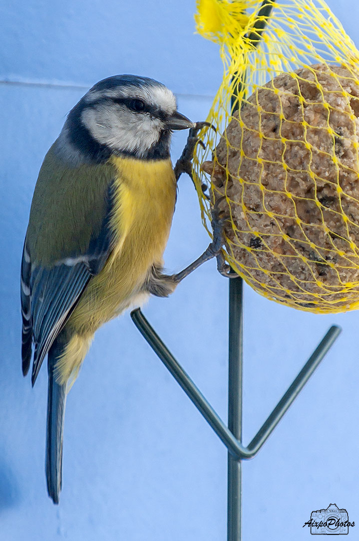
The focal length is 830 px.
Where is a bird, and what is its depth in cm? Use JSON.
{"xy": [95, 230], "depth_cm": 21.1}
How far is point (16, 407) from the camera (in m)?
0.274
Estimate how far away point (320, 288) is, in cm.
17.2
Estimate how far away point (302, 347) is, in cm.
29.0
